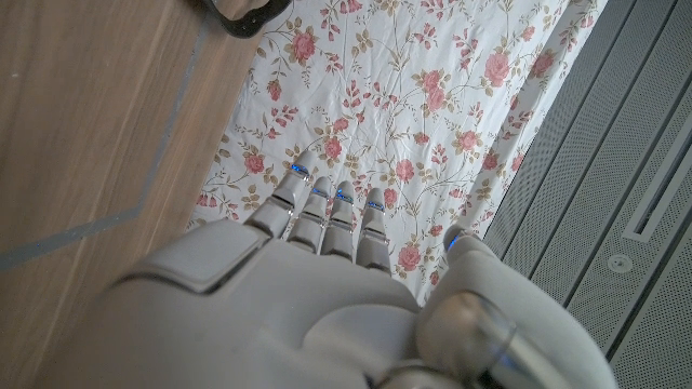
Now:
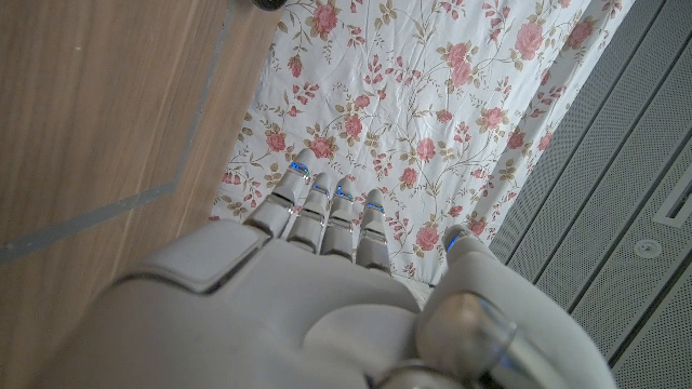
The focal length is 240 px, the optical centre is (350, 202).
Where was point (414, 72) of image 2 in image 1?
[391, 97]
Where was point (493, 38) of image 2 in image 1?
[464, 66]
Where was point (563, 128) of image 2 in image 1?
[535, 150]
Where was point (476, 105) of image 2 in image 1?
[451, 128]
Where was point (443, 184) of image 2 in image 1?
[423, 204]
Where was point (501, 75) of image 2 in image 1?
[473, 100]
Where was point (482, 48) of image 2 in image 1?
[454, 75]
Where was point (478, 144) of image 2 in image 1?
[455, 165]
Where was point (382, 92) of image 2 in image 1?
[360, 115]
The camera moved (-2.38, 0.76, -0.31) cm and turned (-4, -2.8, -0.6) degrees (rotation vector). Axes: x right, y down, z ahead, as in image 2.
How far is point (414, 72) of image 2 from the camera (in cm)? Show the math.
Same point in image 1: (391, 97)
Lens distortion: small, but non-square pixels can throw off triangulation
Depth ≈ 66.1 cm
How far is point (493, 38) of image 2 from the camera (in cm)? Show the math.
Same point in image 1: (464, 66)
Lens distortion: small, but non-square pixels can throw off triangulation
Depth ≈ 66.2 cm
